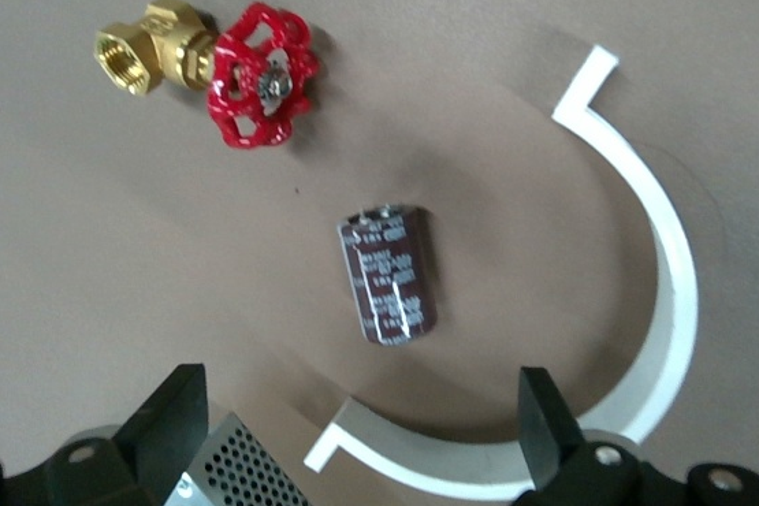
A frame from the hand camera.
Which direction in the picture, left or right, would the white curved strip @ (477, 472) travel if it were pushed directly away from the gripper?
right
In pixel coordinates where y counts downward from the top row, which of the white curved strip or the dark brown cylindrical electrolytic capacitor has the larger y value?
the white curved strip
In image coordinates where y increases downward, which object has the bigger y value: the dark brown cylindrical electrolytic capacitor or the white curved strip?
the white curved strip
